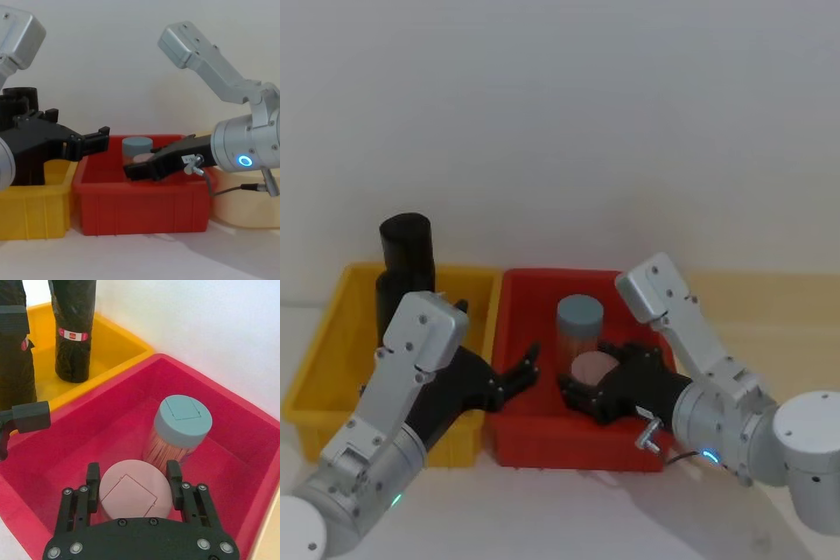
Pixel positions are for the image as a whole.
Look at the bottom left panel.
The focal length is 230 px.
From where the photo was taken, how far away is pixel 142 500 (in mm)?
125

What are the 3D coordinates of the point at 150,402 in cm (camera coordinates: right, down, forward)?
(1.3, -2.3, 31.2)

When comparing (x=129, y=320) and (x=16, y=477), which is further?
(x=129, y=320)

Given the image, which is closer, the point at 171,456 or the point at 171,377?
the point at 171,456

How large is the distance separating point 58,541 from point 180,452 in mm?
136

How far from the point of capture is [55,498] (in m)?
0.212

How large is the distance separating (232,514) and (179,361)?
0.575ft

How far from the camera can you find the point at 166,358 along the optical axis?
28.3 cm

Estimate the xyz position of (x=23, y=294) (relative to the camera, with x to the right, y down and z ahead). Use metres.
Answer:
(-0.095, -0.103, 0.180)

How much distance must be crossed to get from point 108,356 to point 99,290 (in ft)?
0.298

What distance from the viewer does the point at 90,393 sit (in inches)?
8.67

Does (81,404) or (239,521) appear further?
(81,404)

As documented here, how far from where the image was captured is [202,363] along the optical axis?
27.6 cm

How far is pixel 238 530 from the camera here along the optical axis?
16.1cm

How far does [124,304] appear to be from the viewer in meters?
0.301

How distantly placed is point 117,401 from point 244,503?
0.155 m

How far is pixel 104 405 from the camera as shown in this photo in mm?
240
